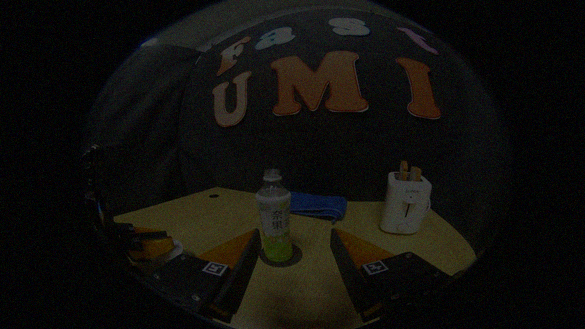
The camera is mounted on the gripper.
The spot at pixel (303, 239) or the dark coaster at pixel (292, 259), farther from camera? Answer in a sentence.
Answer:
The spot at pixel (303, 239) lies farther out.
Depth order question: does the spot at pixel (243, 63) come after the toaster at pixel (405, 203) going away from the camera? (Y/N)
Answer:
Y
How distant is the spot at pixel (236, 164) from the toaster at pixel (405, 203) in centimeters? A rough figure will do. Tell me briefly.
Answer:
roughly 65 cm
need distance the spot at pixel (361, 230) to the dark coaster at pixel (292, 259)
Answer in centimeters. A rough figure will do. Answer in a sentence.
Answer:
My estimate is 20 cm.
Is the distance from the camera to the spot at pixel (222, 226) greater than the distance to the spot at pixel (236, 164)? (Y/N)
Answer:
N
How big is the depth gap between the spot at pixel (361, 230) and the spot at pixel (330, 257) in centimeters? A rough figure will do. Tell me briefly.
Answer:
8 cm.
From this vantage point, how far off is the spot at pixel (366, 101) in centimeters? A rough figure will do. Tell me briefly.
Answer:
Roughly 38 cm.
